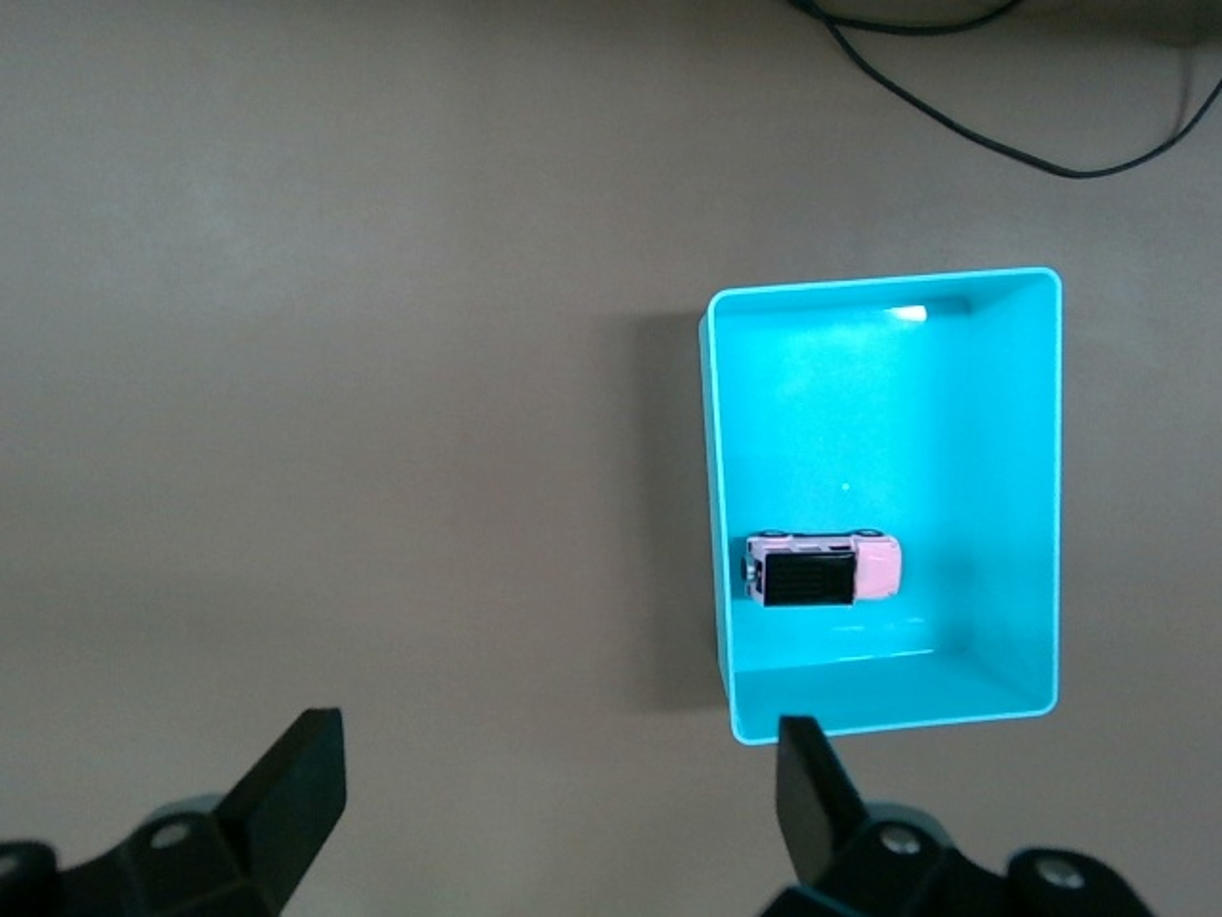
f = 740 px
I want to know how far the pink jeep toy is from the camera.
Approx. 0.566m
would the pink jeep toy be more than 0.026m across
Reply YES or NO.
YES
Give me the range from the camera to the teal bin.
Approx. 0.601m
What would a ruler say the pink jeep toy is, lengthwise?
Approx. 0.126m
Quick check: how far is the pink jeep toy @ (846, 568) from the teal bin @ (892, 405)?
Approx. 0.140m
